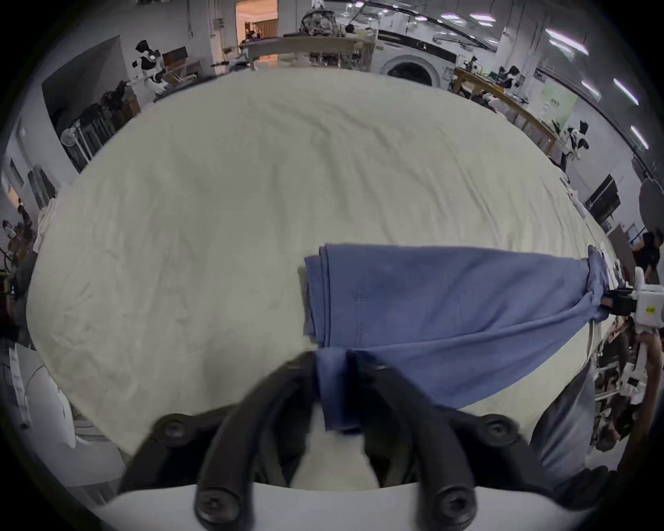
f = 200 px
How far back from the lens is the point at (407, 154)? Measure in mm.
232 millimeters
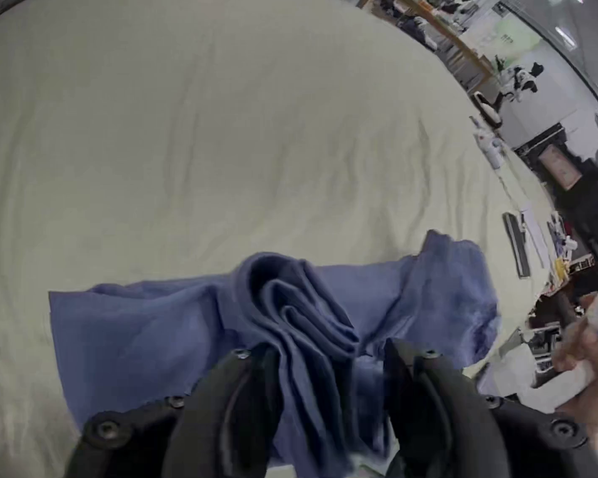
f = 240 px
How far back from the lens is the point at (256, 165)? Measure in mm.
211 millimeters
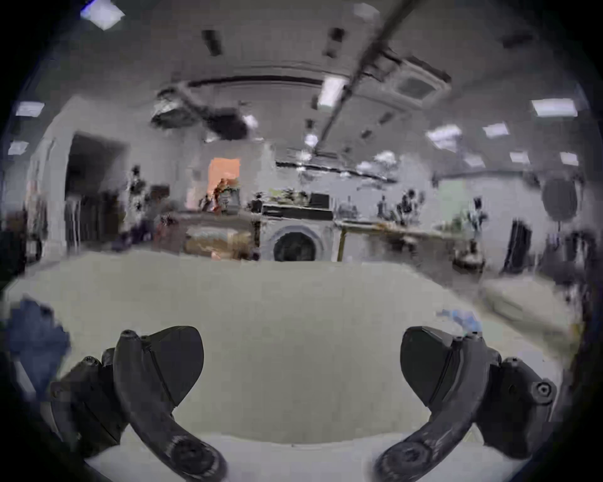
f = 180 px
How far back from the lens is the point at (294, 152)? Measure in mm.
7763 millimeters
